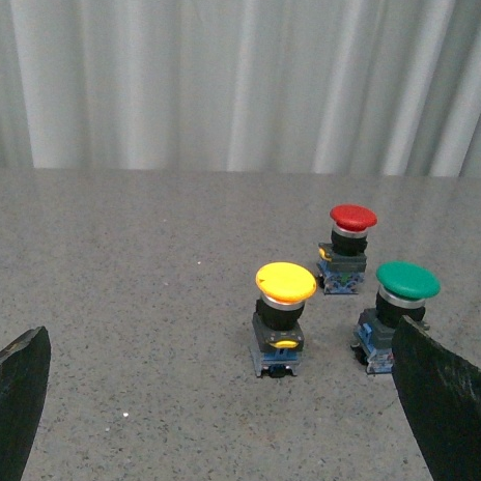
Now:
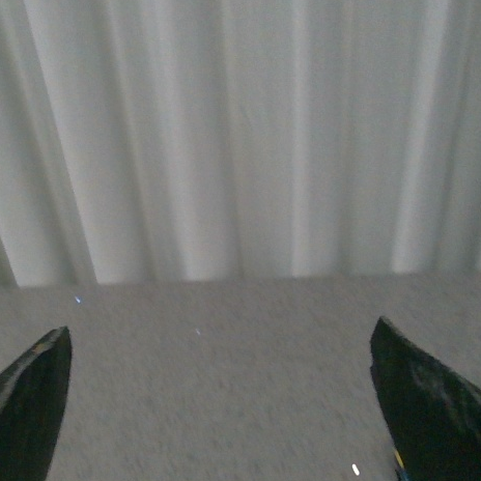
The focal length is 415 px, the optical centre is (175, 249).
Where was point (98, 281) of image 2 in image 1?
[35, 165]
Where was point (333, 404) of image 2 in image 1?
[264, 245]
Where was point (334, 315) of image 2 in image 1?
[264, 195]
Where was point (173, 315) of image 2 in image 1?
[113, 191]
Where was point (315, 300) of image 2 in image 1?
[247, 186]
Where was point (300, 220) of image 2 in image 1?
[239, 113]
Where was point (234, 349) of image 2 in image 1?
[174, 212]
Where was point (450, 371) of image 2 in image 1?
on the gripper
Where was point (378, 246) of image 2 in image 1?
[304, 147]
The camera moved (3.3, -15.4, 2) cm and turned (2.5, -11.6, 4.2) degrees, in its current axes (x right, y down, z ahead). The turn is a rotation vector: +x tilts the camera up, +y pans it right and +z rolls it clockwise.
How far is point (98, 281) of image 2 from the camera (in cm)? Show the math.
In image 1: (35, 165)
Lens distortion: small
Corrected for the turn = (35, 165) rotated by (-2.5, 11.6, -4.2) degrees = (120, 194)
Disparity in y = 194 - 281 = -87 px
Pixels from centre = 194 - 249 = -55 px
Depth = (focal length * move down - pixels from centre * move ahead) / disparity = (415 * (-15.4) - (-55) * 2) / (-87) = (-6391 - (-110)) / (-87) = -6281 / (-87) = 72.2 cm
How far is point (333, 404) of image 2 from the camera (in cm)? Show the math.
In image 1: (264, 245)
Lens distortion: small
Corrected for the turn = (264, 245) rotated by (-2.5, 11.6, -4.2) degrees = (357, 253)
Disparity in y = 253 - 404 = -151 px
Pixels from centre = 253 - 249 = 4 px
Depth = (focal length * move down - pixels from centre * move ahead) / disparity = (415 * (-15.4) - 4 * 2) / (-151) = (-6391 - 8) / (-151) = -6399 / (-151) = 42.4 cm
